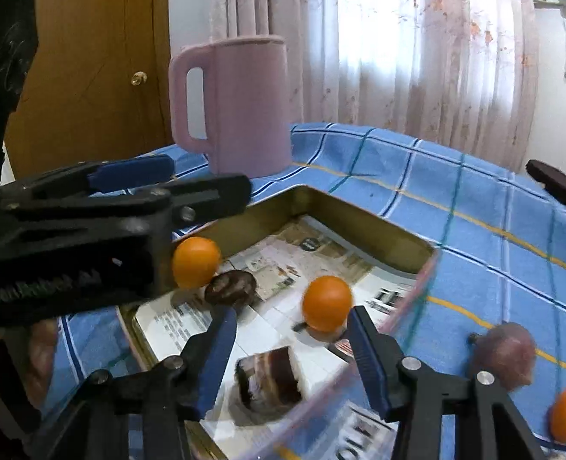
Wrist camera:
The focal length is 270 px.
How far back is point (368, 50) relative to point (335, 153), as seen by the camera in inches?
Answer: 21.1 inches.
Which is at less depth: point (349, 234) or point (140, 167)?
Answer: Point (140, 167).
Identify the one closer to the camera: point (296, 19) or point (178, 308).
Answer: Point (178, 308).
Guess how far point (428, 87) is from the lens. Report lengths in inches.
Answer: 40.8 inches.
